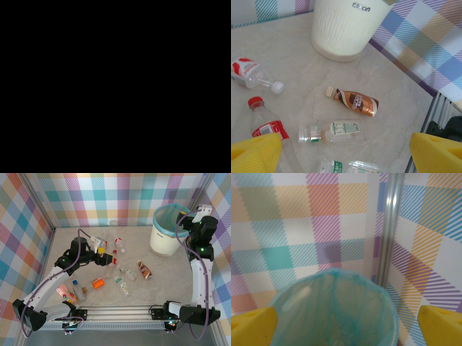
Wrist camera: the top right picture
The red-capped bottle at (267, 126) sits 10.1 inches from the gripper's fingertips.
